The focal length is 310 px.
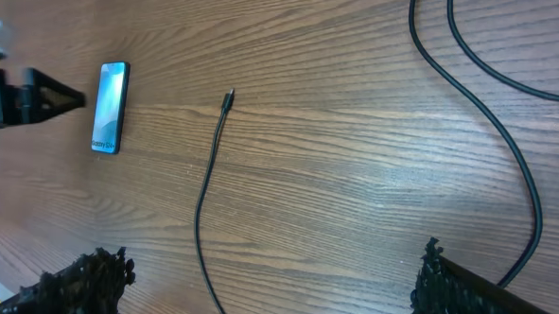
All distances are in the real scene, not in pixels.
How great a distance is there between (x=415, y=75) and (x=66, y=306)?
1.020ft

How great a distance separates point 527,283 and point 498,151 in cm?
10.6

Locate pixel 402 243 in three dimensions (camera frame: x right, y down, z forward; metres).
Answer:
(0.116, 0.082, 0.292)

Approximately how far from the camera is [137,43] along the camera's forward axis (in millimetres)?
510

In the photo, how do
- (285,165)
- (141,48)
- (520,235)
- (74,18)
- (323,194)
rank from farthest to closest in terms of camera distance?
(74,18) > (141,48) > (285,165) > (323,194) > (520,235)

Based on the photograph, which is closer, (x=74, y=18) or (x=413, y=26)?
(x=413, y=26)

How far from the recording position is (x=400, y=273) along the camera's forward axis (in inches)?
11.46

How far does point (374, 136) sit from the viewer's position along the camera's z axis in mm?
311

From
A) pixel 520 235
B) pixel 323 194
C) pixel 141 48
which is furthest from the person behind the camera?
pixel 141 48

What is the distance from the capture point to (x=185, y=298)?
418mm

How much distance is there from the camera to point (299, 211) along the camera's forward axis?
0.34 m

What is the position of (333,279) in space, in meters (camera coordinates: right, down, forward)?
(0.056, 0.128, 0.322)

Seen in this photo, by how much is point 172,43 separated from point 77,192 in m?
0.34

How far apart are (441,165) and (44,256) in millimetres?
735

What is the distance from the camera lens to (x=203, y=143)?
1.382ft

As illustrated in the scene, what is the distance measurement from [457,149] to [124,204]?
476 millimetres

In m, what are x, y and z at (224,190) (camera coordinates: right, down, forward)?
(-0.071, 0.044, 0.398)

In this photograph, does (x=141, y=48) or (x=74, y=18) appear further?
(x=74, y=18)

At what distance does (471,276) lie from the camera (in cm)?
7.6

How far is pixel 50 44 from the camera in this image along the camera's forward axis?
0.67 metres

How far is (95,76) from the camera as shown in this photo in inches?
22.27

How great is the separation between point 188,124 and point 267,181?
0.15 metres

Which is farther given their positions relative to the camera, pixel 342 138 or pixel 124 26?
pixel 124 26
